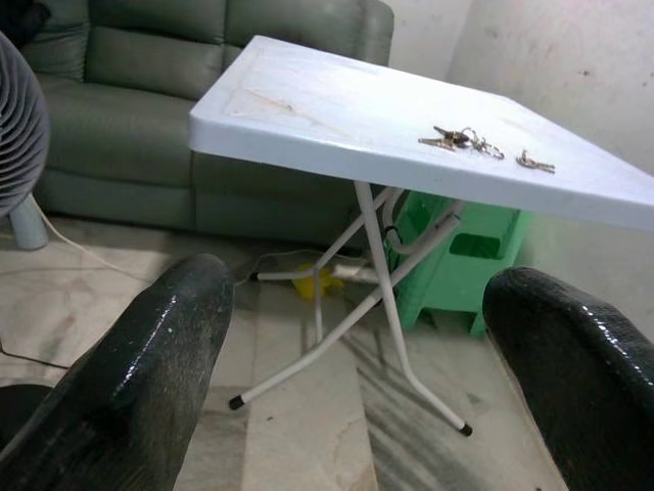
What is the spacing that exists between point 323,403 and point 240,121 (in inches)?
30.02

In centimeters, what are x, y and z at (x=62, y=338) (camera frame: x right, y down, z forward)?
(-65.8, 22.9, 101.7)

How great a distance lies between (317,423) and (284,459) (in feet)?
0.377

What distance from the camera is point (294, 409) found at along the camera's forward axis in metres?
0.998

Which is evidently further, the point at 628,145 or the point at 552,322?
the point at 628,145

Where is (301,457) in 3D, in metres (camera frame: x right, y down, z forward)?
(-0.064, 0.466, 0.910)

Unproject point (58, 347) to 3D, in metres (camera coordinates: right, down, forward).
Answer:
(-0.654, 0.246, 0.996)

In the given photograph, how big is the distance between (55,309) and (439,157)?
3.459 ft

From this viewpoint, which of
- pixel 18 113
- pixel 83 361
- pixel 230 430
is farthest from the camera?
pixel 230 430

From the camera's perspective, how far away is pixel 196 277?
83mm

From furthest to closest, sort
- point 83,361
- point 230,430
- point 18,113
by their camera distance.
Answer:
point 230,430, point 18,113, point 83,361

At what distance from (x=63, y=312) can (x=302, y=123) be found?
2.991 ft

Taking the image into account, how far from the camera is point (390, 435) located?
1.000 metres

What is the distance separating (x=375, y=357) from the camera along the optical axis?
1.199 m

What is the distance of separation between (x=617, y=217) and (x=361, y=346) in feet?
2.574

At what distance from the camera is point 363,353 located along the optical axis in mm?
1199

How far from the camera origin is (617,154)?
1.011 m

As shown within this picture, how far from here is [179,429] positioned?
2.87 inches

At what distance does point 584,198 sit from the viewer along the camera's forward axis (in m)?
0.568

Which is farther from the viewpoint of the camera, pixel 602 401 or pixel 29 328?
pixel 29 328

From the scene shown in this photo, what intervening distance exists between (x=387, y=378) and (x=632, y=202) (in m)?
0.749

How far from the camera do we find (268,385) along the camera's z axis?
0.979 m
